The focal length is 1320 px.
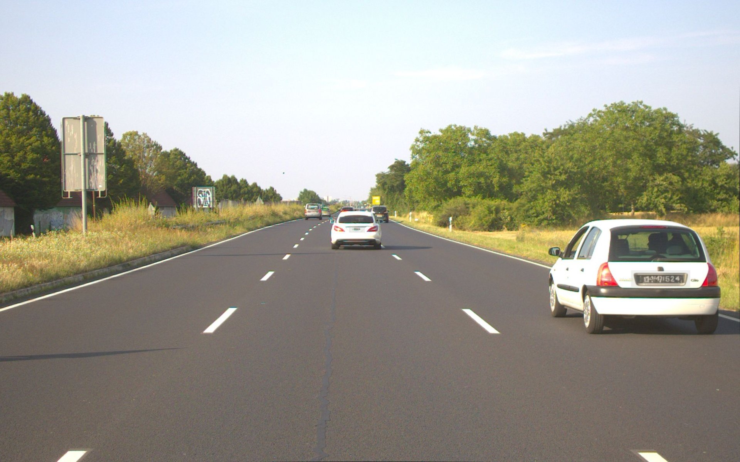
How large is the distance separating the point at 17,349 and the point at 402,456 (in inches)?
289

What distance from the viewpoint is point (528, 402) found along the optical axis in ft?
34.6

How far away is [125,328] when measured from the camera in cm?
1704

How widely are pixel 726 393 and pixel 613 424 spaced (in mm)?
1844

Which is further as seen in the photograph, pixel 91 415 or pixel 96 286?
pixel 96 286

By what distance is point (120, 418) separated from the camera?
32.1ft

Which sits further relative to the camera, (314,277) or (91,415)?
(314,277)

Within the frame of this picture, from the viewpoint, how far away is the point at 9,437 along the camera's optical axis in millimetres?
8906

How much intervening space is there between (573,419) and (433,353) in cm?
452

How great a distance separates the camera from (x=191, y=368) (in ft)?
41.6

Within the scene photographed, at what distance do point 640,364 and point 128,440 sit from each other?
627 cm

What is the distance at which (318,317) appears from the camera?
1879 cm

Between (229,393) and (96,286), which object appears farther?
(96,286)

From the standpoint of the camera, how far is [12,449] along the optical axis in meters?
8.36

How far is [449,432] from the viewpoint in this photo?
9077mm

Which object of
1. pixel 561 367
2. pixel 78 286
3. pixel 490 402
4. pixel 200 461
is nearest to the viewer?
pixel 200 461

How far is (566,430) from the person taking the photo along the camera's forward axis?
923 centimetres

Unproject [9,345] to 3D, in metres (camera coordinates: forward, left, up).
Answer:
(14.84, 4.02, -1.33)

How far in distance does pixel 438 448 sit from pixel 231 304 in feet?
42.2

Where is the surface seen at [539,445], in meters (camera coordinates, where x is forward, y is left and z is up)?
(8.73, -1.14, -1.44)

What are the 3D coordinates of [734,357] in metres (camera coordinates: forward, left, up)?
(13.95, -3.87, -1.37)

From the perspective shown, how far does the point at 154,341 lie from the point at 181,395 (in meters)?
4.57

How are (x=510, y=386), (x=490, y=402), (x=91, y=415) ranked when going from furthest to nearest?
(x=510, y=386), (x=490, y=402), (x=91, y=415)
